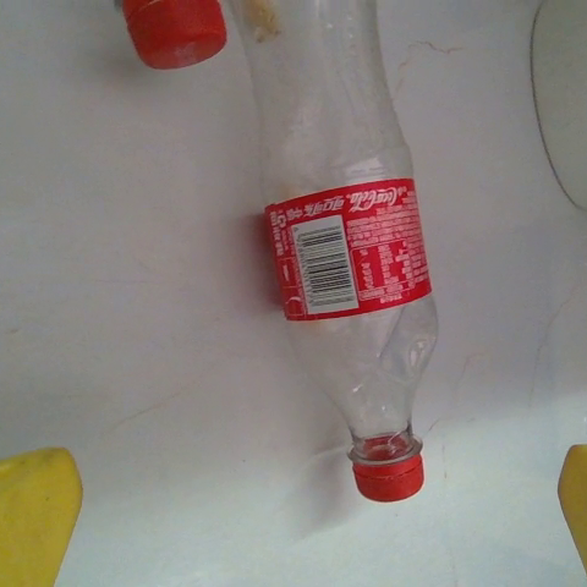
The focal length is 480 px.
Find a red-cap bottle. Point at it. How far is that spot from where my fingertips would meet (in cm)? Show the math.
Where the fingertips would meet: pixel (317, 471), depth ~ 9.4 cm
Red-cap bottle: pixel (175, 33), depth ~ 14.2 cm
Forward = object depth - fingertip depth = 14.2 - 9.4 = 4.8 cm
Right of the fingertips ~ -4.2 cm
Down from the fingertips ~ -11.2 cm
Total distance = sqrt(forward**2 + right**2 + down**2) = sqrt(4.8**2 + (-4.2)**2 + (-11.2)**2) = 12.9 cm
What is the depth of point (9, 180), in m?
0.143
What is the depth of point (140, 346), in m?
0.167
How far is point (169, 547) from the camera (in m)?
0.169
